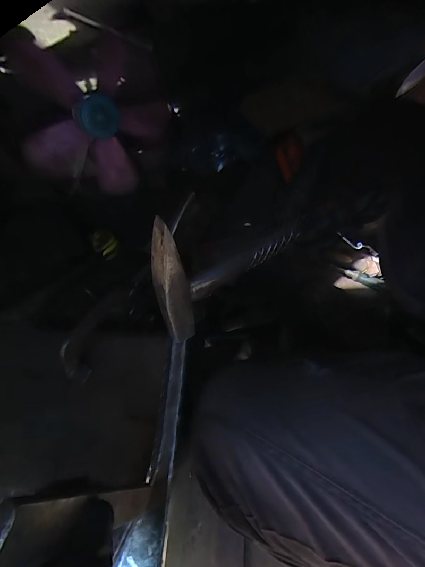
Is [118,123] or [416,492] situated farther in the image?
[118,123]

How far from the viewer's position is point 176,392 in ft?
1.069

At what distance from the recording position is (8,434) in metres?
0.323

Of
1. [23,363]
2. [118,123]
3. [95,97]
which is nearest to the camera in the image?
[23,363]

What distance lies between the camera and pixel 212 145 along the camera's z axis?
0.922 meters

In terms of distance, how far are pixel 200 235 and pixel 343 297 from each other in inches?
13.75

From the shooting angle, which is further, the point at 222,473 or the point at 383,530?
the point at 222,473

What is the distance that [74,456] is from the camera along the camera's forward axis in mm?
313

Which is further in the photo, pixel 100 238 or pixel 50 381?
pixel 100 238

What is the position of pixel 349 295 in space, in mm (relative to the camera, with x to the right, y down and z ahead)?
(289, 25, 686)

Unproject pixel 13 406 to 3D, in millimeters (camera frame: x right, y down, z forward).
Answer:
(-203, 125, 331)

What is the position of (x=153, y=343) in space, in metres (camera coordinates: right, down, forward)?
(-0.064, 0.066, 0.354)

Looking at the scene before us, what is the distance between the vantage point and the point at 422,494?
226mm

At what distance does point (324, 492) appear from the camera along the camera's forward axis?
0.243 metres

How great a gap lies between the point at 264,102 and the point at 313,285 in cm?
66.0

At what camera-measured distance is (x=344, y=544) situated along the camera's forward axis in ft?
0.789

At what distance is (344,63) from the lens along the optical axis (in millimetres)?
1004

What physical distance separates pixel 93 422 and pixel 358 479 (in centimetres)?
24.0

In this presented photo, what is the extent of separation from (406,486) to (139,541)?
0.219 metres

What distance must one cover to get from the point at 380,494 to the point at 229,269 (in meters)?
0.621

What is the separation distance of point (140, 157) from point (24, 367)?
0.644 metres

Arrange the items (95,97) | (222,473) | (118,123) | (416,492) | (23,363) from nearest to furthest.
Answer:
1. (416,492)
2. (222,473)
3. (23,363)
4. (95,97)
5. (118,123)

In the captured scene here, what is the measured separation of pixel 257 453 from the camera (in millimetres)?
262
